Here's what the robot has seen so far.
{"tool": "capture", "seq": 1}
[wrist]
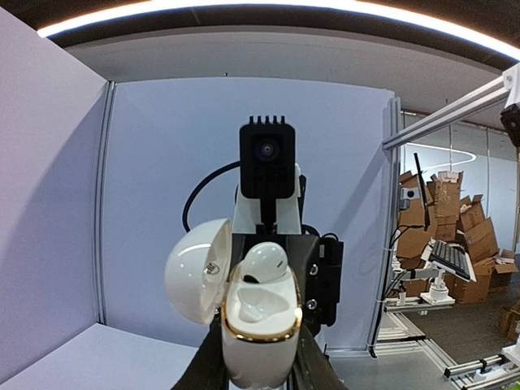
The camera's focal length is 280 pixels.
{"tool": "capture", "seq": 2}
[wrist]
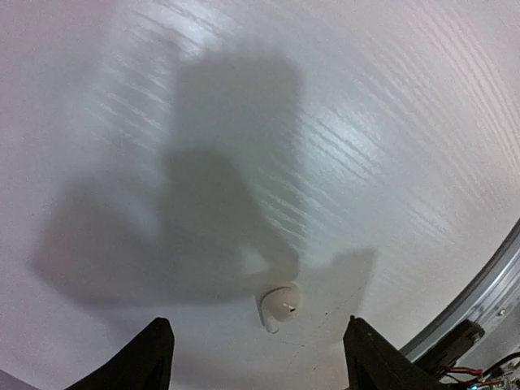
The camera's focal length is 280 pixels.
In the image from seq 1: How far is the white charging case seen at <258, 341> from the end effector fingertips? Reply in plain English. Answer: 3.2 cm, roughly.
